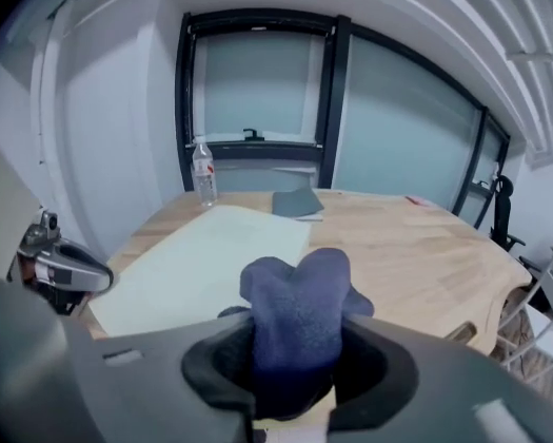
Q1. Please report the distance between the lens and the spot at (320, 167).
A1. 99.9 centimeters

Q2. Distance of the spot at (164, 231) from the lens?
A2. 41.5 centimeters

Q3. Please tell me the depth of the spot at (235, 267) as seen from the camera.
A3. 21.2 centimeters

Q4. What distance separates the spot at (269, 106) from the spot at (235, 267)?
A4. 102.5 centimeters

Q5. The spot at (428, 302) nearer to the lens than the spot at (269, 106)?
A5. yes

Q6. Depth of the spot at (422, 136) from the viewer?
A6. 88.8 centimeters

